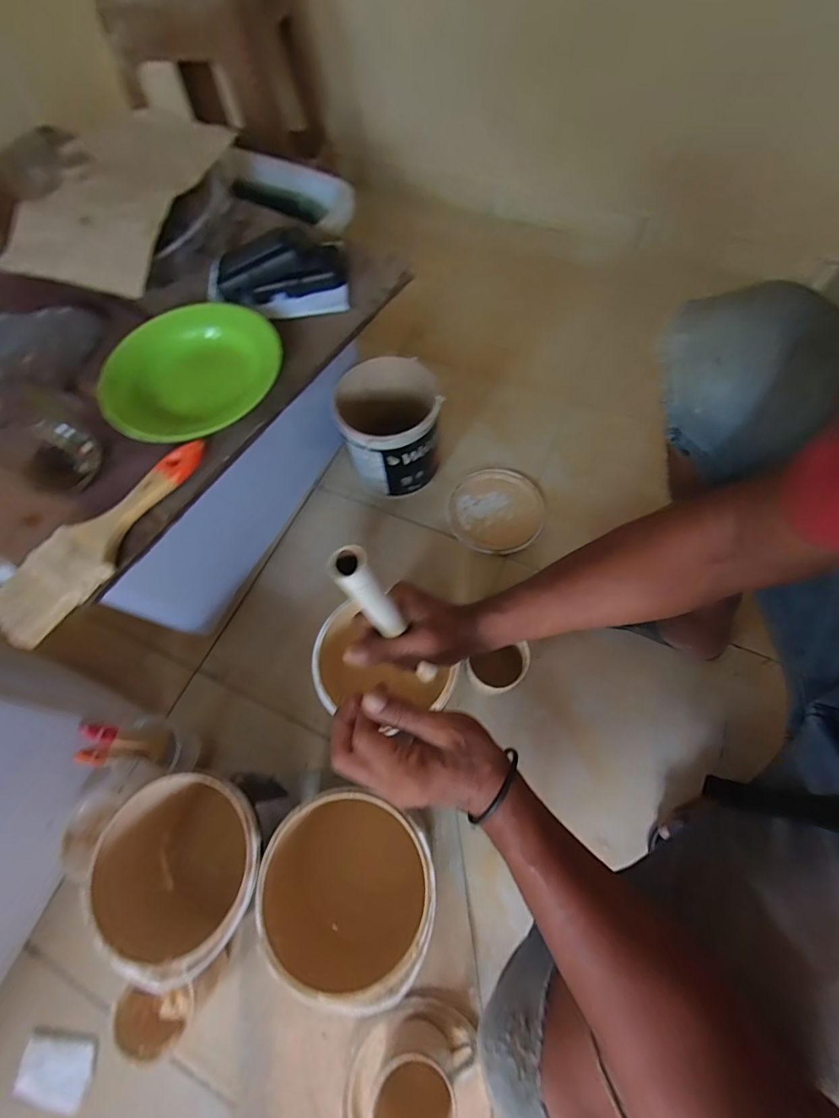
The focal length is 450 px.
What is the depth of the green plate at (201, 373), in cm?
44.0
